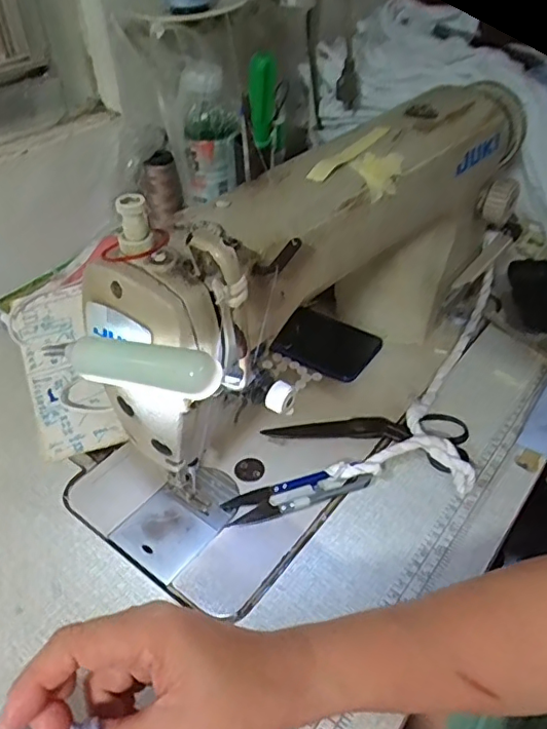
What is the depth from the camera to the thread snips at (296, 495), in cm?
45.8
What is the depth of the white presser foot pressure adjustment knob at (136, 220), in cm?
30.7
